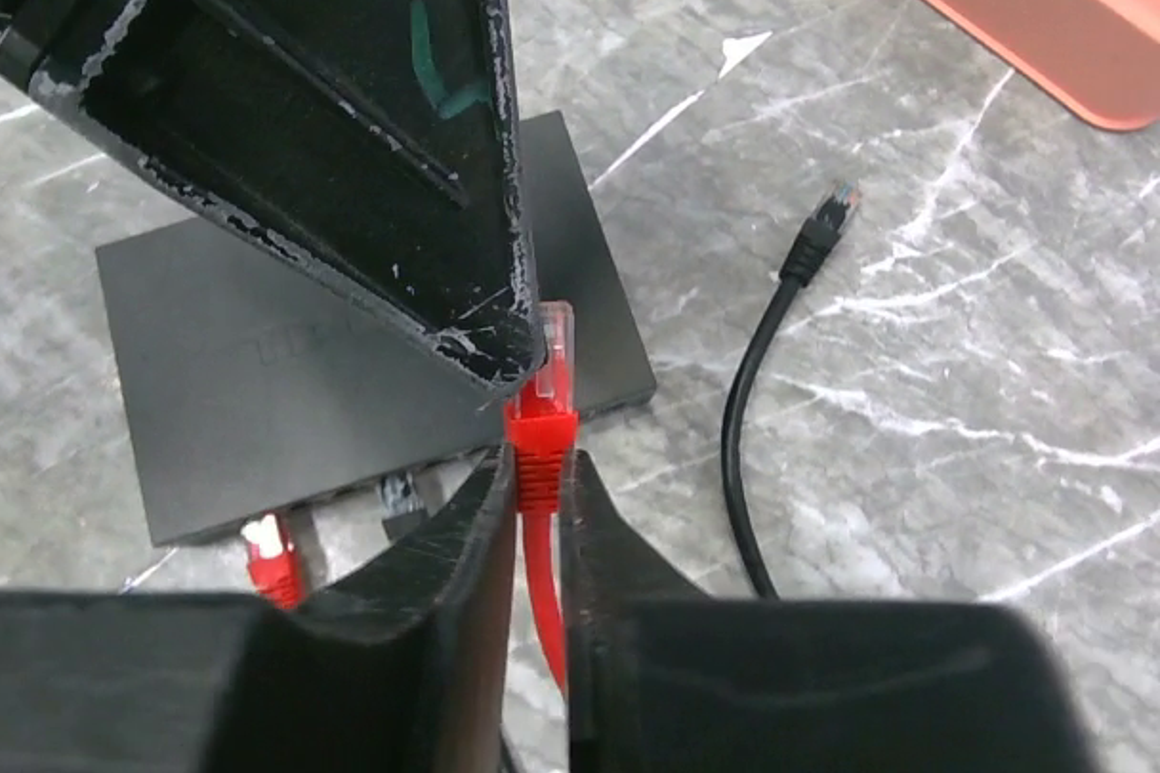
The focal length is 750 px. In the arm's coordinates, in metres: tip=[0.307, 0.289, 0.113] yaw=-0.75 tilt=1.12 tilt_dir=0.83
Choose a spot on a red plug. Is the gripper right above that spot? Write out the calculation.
Red plug: at (275, 575)
Going straight down, the gripper lands at: (537, 469)
Gap right in the image ≈ -0.084 m
Gap up in the image ≈ -0.022 m
Image right, in the arm's axes = (cos(yaw), sin(yaw)) = (cos(-0.75), sin(-0.75)) = (0.732, -0.682)
Image up, in the arm's axes = (-sin(yaw), cos(yaw)) = (0.682, 0.732)
Move = gap right × image right + gap up × image up = -0.084 × (0.732, -0.682) + (-0.022) × (0.682, 0.732) = (-0.076, 0.041) m
Goal = tip + move = (0.307, 0.289) + (-0.076, 0.041) = (0.231, 0.330) m
Distance to move = √((-0.076)² + 0.041²) = 0.086 m
Lined up (within 0.02 m)? 0.086 ≥ 0.02, so no
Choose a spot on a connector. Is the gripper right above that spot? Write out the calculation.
Connector: at (827, 222)
Going straight down, the gripper lands at: (537, 469)
Gap right in the image ≈ 0.094 m
Gap up in the image ≈ 0.097 m
Image right, in the arm's axes = (cos(yaw), sin(yaw)) = (cos(-0.75), sin(-0.75)) = (0.732, -0.682)
Image up, in the arm's axes = (-sin(yaw), cos(yaw)) = (0.682, 0.732)
Move = gap right × image right + gap up × image up = 0.094 × (0.732, -0.682) + 0.097 × (0.682, 0.732) = (0.135, 0.007) m
Goal = tip + move = (0.307, 0.289) + (0.135, 0.007) = (0.442, 0.296) m
Distance to move = √(0.135² + 0.007²) = 0.135 m
Lined up (within 0.02 m)? 0.135 ≥ 0.02, so no
